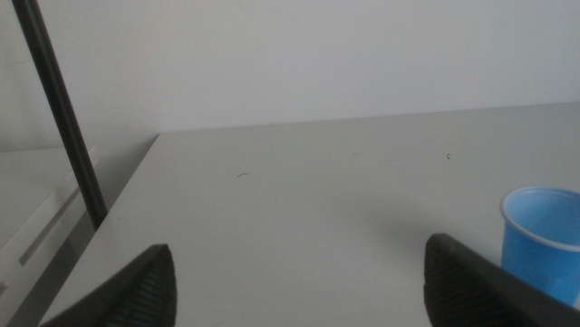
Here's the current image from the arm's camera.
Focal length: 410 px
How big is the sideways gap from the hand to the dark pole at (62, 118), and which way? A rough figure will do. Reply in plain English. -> 0.23 meters left, more or less.
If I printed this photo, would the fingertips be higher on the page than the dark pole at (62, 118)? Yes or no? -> No.
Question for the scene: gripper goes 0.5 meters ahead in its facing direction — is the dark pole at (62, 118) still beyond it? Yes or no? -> No.
